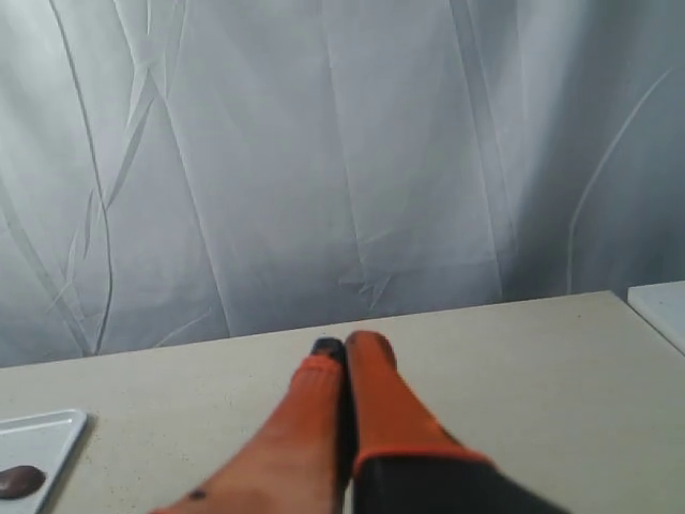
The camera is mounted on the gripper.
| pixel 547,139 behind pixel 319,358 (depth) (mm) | 690 |
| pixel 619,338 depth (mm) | 663 |
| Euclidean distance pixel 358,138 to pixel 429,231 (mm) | 194 |
